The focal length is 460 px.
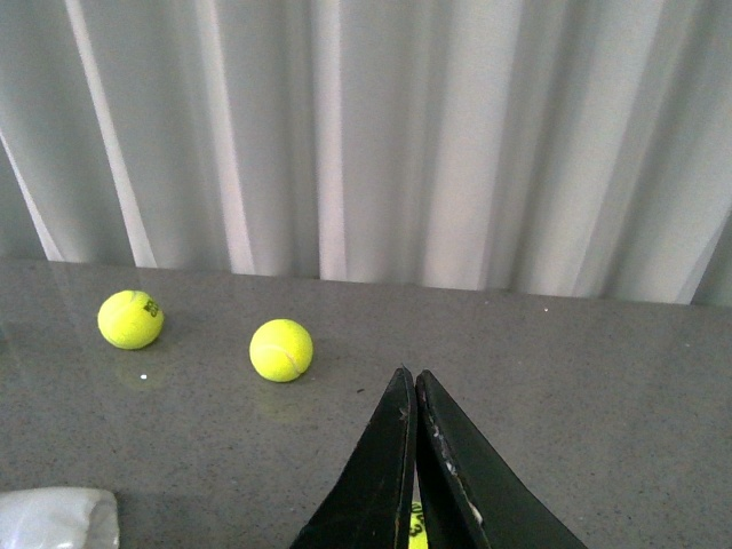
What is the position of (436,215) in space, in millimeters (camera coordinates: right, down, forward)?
(98, -90, 639)

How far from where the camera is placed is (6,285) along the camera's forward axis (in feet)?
2.16

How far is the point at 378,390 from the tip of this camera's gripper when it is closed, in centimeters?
40.8

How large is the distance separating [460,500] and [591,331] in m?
0.61

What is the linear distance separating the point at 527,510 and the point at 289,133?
0.61 meters

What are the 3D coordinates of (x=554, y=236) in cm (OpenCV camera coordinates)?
(26.6, -6.2, 64.4)

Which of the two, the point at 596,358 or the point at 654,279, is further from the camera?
the point at 654,279

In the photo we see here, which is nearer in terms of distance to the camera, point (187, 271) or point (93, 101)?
point (93, 101)

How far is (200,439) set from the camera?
436 millimetres

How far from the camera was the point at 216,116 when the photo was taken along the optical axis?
0.58 m

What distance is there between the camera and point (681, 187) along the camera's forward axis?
1.952 feet

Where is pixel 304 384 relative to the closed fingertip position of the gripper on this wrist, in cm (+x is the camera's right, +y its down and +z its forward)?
(-7.6, 9.3, 40.1)

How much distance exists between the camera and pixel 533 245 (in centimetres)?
66.6

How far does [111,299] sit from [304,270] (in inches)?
10.96

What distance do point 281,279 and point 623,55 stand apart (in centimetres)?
52.6

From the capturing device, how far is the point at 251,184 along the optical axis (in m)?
0.62

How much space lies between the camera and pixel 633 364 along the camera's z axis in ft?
1.80

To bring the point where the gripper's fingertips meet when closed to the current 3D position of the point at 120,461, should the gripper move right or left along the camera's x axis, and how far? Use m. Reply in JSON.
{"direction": "left", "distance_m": 0.233}

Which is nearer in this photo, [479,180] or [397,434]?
[397,434]

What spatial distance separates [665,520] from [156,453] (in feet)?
1.48

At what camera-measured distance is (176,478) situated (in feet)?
1.31

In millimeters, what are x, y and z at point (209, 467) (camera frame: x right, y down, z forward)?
(-142, 170, 410)

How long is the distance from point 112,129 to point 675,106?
0.71m

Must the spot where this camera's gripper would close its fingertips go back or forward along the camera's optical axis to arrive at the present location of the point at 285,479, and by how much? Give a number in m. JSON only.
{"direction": "forward", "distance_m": 0.299}

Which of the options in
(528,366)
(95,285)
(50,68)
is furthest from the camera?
(95,285)

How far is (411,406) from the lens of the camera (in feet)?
0.28

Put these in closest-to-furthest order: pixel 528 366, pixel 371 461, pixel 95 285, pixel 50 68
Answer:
pixel 371 461, pixel 528 366, pixel 50 68, pixel 95 285
